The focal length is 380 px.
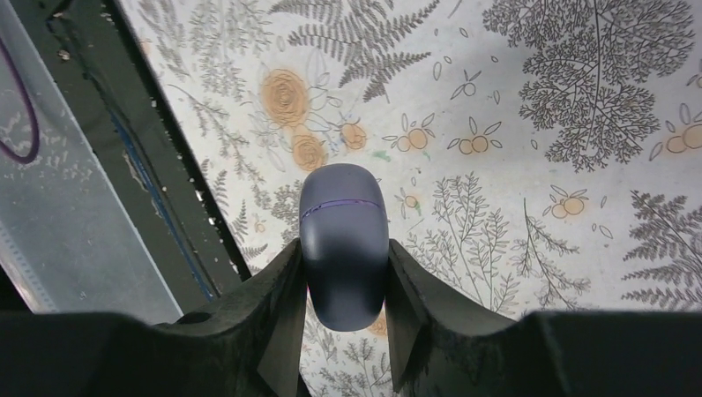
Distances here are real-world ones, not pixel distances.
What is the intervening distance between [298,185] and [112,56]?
0.667ft

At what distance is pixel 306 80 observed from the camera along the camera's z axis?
254 mm

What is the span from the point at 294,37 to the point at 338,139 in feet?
0.234

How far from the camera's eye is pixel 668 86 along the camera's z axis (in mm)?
173

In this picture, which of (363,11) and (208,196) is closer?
(363,11)

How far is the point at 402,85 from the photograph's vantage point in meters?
0.227

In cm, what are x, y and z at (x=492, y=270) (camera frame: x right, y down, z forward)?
(9.2, 4.7, 24.7)

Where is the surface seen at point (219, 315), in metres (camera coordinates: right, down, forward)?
(-0.026, 0.023, 0.075)

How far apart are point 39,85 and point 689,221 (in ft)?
1.791

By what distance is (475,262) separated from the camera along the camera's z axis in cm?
25.0

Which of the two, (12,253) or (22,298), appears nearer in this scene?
(12,253)

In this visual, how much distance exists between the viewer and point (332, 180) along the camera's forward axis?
0.378ft

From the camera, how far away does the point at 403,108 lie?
0.760 ft

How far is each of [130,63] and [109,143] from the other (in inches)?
3.66

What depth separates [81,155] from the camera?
1.319 feet

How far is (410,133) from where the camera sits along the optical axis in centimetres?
23.6

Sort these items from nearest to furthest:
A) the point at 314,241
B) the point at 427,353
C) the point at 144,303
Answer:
1. the point at 427,353
2. the point at 314,241
3. the point at 144,303
